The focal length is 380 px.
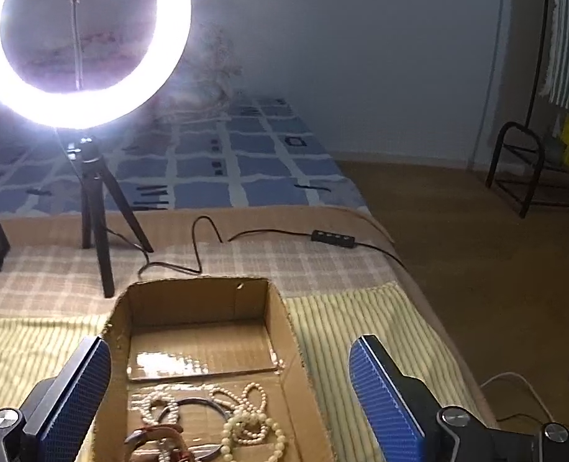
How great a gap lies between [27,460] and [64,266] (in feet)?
1.657

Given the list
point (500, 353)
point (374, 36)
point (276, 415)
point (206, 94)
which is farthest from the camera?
point (374, 36)

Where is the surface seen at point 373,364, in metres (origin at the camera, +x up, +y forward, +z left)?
(-0.038, 0.104, -0.026)

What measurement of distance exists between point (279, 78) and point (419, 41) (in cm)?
72.1

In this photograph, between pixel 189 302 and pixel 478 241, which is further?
pixel 478 241

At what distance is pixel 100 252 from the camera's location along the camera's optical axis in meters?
0.452

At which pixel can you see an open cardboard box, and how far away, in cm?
(300, 367), 32.2 cm

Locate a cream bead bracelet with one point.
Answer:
(257, 451)

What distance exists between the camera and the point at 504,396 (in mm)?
735

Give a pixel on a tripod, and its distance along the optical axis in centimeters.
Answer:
(99, 224), 44.4 centimeters

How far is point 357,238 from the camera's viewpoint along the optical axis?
62.8 cm

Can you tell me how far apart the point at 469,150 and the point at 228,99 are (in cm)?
146.2

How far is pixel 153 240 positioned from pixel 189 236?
2.25 inches

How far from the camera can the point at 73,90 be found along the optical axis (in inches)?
14.50

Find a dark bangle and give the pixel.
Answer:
[201,404]

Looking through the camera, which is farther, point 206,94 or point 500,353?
point 206,94

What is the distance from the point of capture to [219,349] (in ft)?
1.277

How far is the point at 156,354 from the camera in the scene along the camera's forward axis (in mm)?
373

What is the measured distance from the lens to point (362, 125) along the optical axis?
179.2 centimetres

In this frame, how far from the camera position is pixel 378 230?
26.50 inches

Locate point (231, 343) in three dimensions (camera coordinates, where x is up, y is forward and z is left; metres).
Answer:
(-0.122, 0.400, 0.056)
